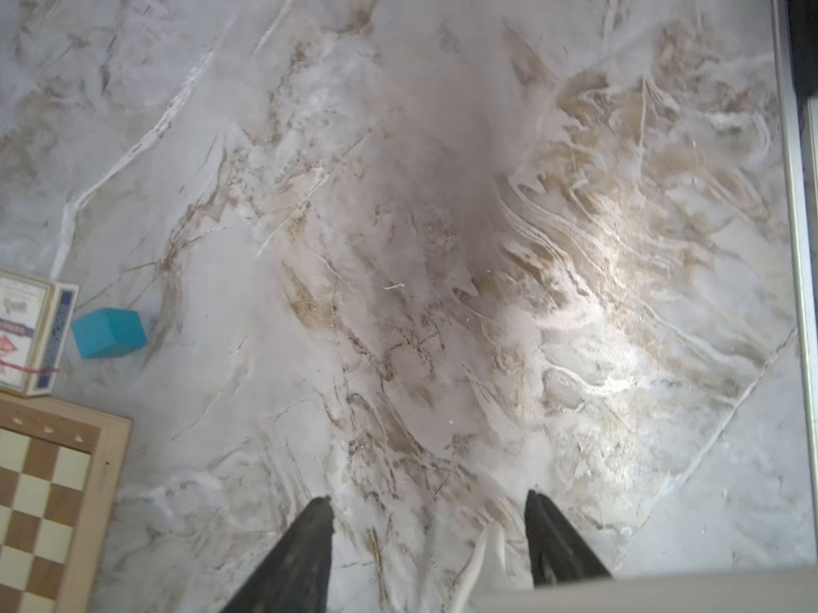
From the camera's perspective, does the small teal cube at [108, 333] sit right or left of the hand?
left
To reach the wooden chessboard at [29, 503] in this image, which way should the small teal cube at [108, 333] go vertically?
down
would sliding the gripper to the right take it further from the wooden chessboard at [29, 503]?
yes
